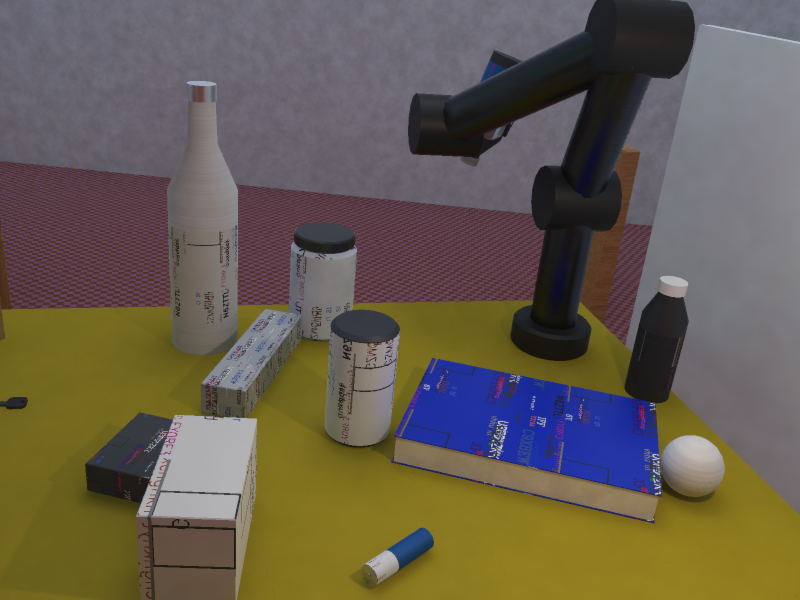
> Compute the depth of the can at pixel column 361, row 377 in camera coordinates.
About 0.735 metres.
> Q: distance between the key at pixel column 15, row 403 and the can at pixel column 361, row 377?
About 0.350 metres.
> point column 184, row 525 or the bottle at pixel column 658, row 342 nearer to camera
Point column 184, row 525.
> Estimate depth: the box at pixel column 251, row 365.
About 0.830 metres.
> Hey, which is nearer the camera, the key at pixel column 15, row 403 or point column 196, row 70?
The key at pixel column 15, row 403.
